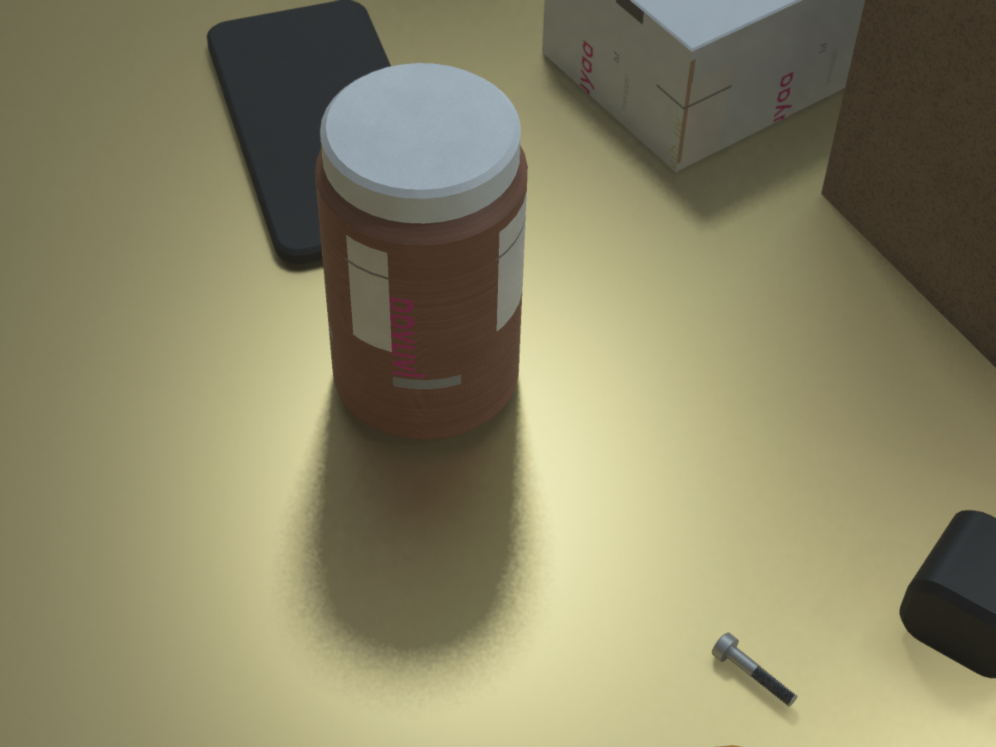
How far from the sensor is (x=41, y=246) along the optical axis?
0.691m

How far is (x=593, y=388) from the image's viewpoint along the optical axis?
648 mm

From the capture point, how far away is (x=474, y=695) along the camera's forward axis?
56.1 centimetres

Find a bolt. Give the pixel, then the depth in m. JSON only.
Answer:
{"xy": [751, 667], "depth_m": 0.562}

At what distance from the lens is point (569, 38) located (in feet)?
2.458

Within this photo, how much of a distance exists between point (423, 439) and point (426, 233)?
105 mm

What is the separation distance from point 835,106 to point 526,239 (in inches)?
6.46

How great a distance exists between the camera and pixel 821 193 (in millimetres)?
719

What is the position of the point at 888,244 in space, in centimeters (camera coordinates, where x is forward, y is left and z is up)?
(69.0, -16.0, 5.3)

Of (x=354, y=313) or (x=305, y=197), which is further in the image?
(x=305, y=197)

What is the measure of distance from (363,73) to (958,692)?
37.3 centimetres

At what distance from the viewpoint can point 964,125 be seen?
2.028 feet

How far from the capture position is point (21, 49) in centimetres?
77.1

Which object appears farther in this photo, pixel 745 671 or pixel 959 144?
pixel 959 144

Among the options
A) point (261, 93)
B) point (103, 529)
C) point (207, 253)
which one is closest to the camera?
point (103, 529)

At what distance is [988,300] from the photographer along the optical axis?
2.117ft

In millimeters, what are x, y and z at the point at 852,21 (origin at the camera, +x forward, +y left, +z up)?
(731, -154, 153)

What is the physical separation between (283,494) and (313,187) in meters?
0.153
